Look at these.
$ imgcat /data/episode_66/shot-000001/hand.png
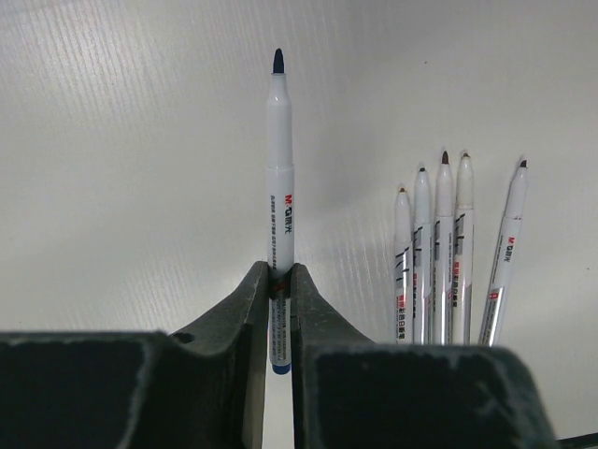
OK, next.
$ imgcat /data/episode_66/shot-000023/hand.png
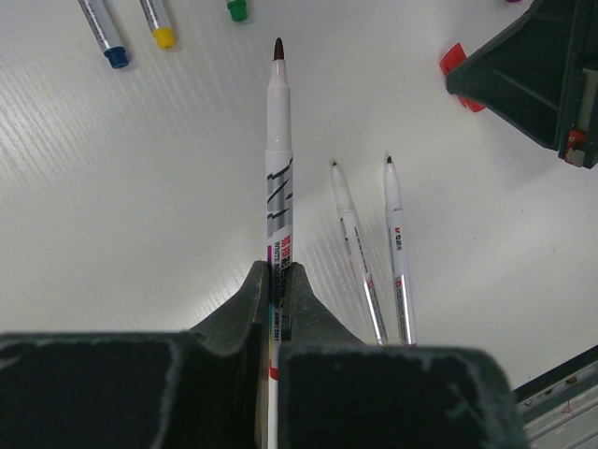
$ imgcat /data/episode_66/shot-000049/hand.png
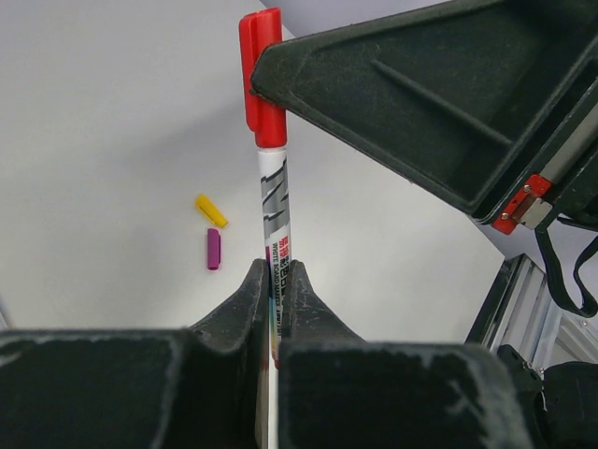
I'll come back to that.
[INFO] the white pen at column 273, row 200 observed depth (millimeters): 128
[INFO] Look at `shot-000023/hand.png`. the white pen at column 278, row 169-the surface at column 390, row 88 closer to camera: white pen at column 278, row 169
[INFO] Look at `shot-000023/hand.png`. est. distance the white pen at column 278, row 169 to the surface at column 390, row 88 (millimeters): 130
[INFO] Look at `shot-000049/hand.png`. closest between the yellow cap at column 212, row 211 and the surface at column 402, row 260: yellow cap at column 212, row 211
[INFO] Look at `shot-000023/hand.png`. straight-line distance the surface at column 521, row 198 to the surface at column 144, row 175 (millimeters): 245
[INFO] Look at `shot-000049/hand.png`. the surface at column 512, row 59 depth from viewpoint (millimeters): 108
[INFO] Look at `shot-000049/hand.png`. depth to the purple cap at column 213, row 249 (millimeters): 365
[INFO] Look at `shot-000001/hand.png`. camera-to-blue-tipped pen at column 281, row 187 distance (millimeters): 120
